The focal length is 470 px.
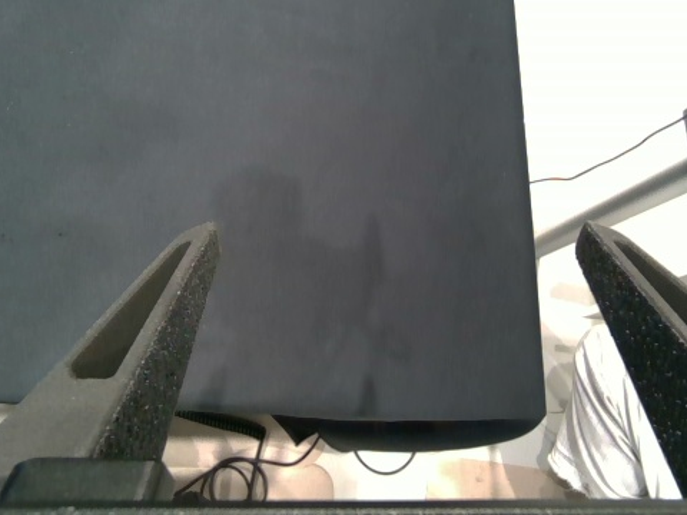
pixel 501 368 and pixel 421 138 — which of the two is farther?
pixel 421 138

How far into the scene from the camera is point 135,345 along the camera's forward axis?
85mm

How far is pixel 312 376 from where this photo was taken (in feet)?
1.071

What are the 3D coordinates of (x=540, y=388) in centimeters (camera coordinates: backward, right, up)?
(-36.6, 15.7, -10.5)

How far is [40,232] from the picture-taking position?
1.014ft

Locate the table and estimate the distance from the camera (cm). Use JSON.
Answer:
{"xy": [206, 186], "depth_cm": 34.6}

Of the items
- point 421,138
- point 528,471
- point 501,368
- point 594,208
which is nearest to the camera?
point 501,368

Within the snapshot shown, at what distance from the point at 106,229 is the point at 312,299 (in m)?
0.149

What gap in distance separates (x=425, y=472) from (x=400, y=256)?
0.876m

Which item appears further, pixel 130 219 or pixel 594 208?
pixel 594 208

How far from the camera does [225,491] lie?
0.974m

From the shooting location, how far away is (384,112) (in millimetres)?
405

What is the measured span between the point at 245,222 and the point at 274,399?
0.422ft

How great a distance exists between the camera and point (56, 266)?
305 mm

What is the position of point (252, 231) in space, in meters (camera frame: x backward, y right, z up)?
(-0.345, -0.067, 0.019)

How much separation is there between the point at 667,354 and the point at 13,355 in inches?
13.07

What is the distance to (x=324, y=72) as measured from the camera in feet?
1.314

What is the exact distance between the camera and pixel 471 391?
1.156 ft
